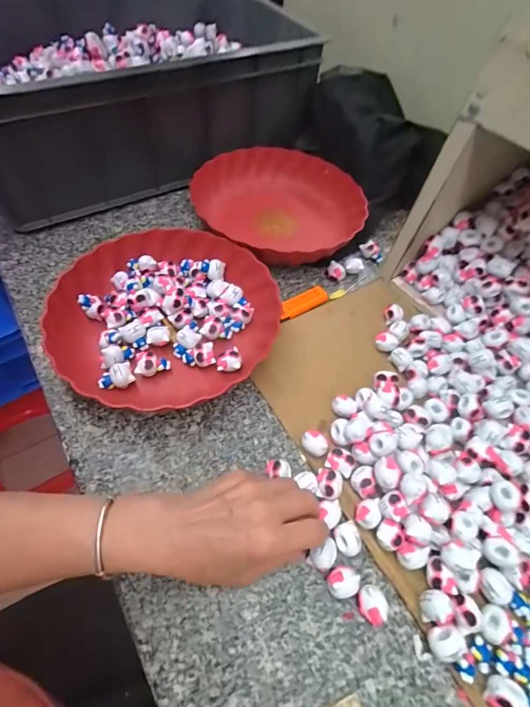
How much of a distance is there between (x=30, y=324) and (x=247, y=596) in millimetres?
375

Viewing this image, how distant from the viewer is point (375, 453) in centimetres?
34.4

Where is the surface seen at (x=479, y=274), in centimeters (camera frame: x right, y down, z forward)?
(26.1, -9.6, 45.7)

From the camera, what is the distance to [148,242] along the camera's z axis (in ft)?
1.54

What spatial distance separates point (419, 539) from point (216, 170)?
54.2 centimetres

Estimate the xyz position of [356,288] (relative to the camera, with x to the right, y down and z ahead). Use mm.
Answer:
(125, -88, 509)

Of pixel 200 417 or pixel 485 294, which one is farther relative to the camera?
pixel 485 294

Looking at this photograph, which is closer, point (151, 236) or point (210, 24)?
point (151, 236)

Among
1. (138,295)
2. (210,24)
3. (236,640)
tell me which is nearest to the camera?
(236,640)

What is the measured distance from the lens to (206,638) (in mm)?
291

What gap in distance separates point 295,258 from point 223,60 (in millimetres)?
271

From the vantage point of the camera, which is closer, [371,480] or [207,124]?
[371,480]

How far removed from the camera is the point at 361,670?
288 mm

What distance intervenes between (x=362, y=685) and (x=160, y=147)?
66.4cm

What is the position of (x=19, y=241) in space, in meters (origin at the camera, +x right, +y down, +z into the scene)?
(-0.336, -0.153, 0.514)

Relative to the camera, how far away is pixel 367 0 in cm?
77.2

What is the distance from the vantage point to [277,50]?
51.6 cm

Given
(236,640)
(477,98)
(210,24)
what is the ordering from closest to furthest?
(236,640), (477,98), (210,24)

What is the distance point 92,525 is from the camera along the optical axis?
273 mm

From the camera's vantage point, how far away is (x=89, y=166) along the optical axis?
0.57 m

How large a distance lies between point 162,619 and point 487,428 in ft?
1.09

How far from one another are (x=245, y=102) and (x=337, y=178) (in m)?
0.17

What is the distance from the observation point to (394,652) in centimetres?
29.7
